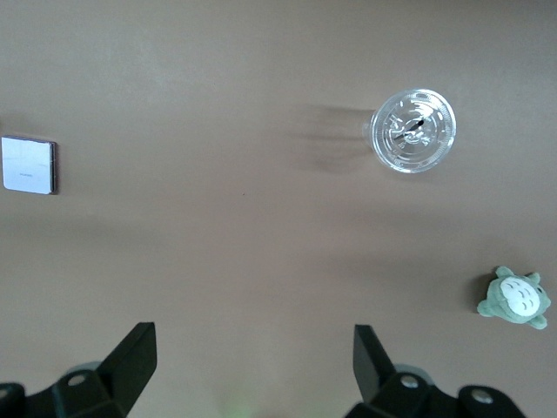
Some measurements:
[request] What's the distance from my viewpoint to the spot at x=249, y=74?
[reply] About 51.4 cm.
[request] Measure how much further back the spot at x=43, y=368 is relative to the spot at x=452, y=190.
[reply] About 9.4 cm.
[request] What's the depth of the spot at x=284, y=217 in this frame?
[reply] About 56.8 cm.
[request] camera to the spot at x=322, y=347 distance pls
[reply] About 63.0 cm.
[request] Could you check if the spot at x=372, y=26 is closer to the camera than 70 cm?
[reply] Yes.
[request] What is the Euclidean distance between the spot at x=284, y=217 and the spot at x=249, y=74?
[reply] About 23.2 cm.
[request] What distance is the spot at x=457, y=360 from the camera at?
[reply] About 63.4 cm.
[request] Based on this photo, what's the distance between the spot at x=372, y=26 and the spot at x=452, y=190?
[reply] About 28.8 cm.
